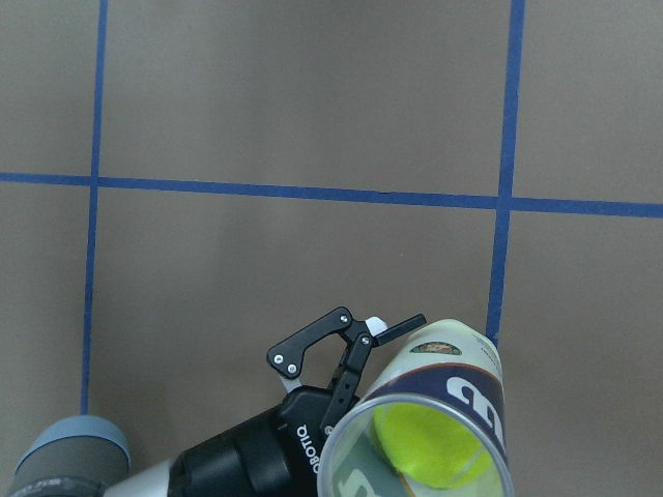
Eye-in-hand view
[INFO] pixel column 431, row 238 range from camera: 387 millimeters
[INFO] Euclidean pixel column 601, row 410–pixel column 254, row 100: 378 millimeters
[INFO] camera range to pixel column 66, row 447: 343 millimeters
